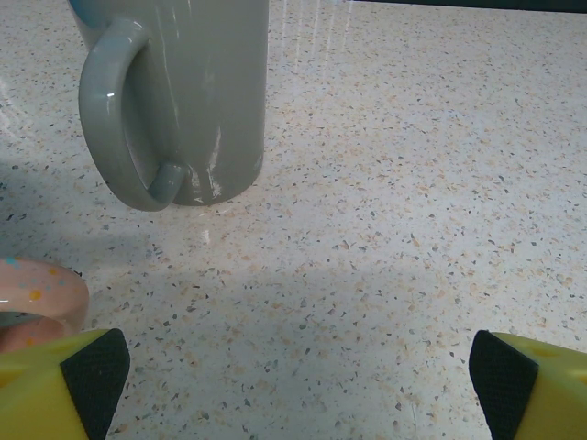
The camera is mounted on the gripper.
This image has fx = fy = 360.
Camera distance of the grey ceramic mug at pixel column 183, row 101? A rough figure will do. Say it as you would aloud. six inches
what's the real distance point column 148, row 143 to the grey ceramic mug at pixel column 183, row 101
A rough figure will do. Say it as you would aloud. one inch
Distance between point column 362, row 357 and point column 260, row 338 please
A rough figure will do. Say it as you would aloud. two inches
